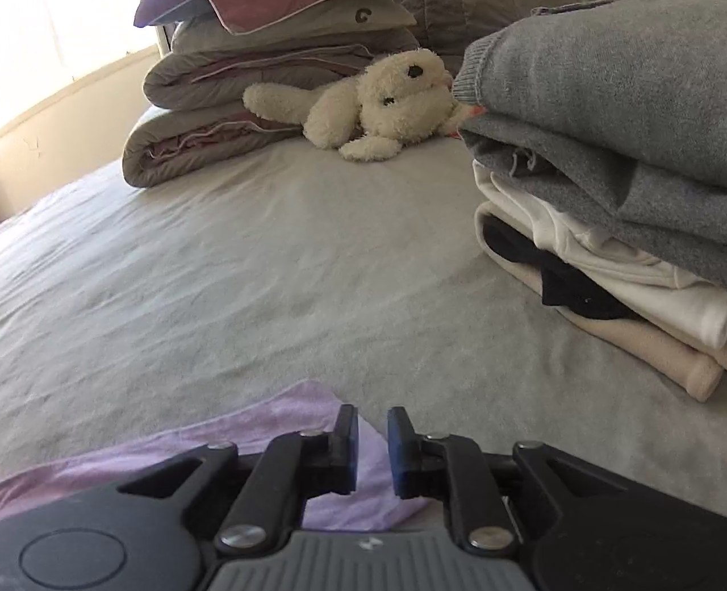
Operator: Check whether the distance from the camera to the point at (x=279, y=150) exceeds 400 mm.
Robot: Yes
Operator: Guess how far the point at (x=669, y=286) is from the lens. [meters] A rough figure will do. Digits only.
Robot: 0.16
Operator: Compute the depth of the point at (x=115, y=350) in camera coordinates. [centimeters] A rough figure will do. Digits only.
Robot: 29
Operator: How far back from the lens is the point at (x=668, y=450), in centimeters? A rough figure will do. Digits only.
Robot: 13
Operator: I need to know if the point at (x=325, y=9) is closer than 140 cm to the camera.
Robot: Yes
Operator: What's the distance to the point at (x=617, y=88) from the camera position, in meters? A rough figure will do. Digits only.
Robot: 0.13
